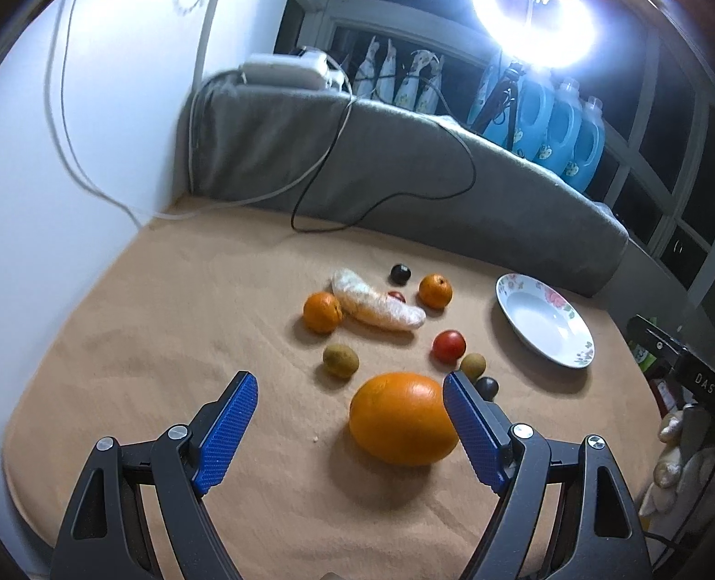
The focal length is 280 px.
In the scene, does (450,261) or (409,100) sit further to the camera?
(409,100)

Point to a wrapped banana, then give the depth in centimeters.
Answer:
(379, 304), 27.1 centimeters

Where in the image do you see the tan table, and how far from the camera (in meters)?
[173,324], 0.213 meters

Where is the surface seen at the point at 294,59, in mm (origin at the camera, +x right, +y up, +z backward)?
(-86, 327, -292)

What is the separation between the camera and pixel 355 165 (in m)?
0.371

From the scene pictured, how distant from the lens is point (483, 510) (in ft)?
0.482

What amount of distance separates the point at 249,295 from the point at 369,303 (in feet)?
0.391

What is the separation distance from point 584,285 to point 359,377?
544 millimetres

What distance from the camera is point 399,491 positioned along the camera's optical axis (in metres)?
0.155

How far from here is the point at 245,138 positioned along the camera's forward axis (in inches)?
13.38

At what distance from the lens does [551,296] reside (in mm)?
376

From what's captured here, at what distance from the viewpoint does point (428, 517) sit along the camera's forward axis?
14.1cm

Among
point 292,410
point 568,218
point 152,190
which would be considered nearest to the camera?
point 292,410

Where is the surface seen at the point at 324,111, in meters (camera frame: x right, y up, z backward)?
(-0.042, 0.239, -0.321)

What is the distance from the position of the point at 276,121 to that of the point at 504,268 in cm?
44.3

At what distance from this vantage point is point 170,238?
301mm

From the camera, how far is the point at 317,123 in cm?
33.2

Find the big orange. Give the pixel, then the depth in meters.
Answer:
(402, 418), 0.148 meters

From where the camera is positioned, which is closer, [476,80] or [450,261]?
[450,261]

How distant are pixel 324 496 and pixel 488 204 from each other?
0.424 m
